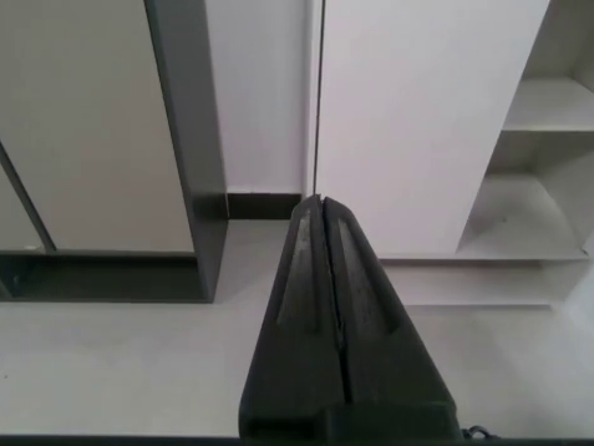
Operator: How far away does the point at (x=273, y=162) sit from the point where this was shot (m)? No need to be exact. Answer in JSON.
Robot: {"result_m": 0.84}
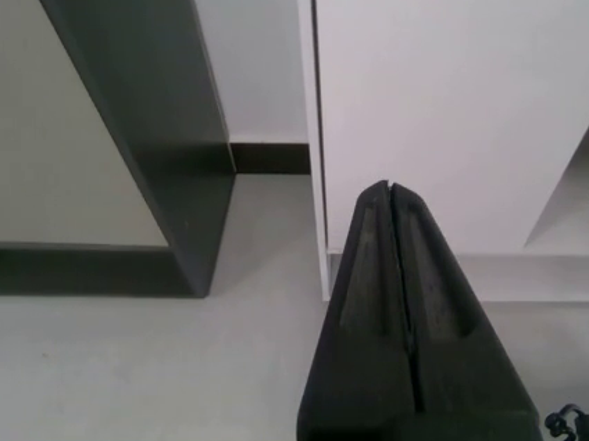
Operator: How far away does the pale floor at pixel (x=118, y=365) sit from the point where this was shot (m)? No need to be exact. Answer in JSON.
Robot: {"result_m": 0.62}
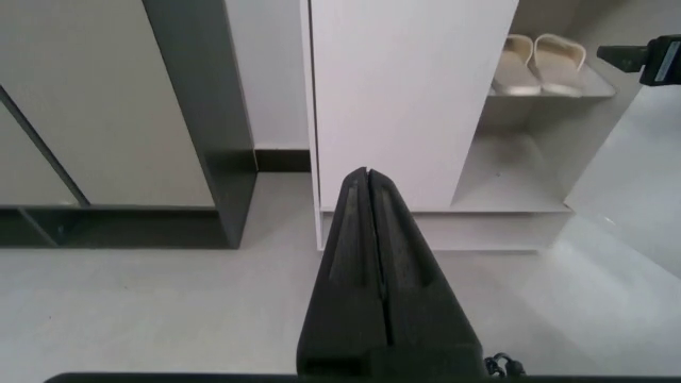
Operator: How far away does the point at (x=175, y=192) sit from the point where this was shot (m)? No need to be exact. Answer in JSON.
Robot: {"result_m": 0.58}
